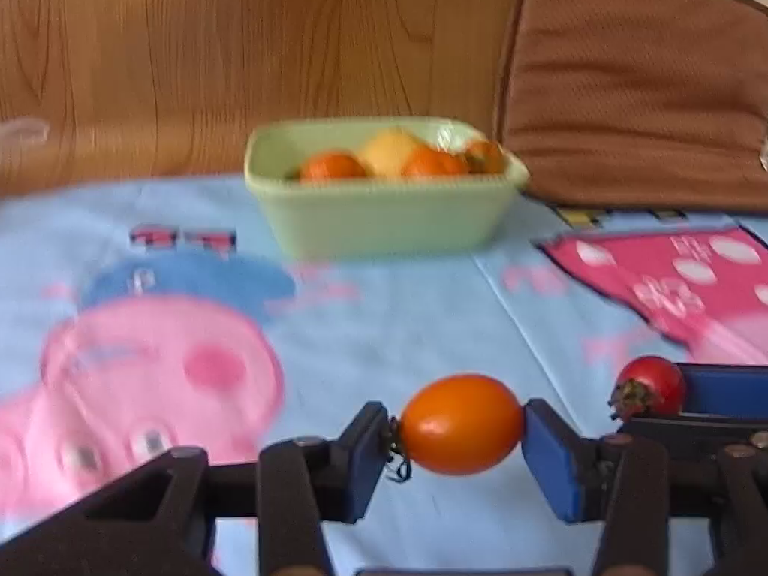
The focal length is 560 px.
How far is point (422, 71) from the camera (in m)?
0.511
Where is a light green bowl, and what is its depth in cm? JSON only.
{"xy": [385, 211], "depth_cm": 30.9}
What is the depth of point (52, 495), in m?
0.157
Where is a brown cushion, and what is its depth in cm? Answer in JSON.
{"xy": [643, 84], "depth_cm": 55.0}
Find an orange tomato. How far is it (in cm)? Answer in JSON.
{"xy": [463, 424], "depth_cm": 14.1}
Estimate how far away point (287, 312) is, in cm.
28.0
